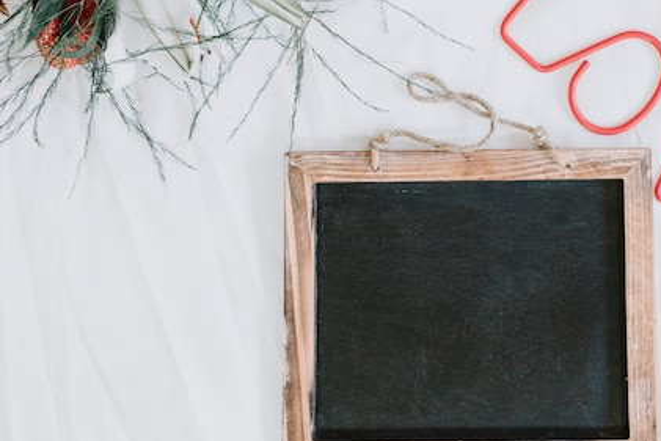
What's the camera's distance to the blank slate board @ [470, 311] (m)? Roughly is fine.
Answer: 1.00
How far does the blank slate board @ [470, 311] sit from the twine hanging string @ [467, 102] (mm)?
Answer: 138
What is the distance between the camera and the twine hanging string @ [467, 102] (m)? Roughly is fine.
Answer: 1.00
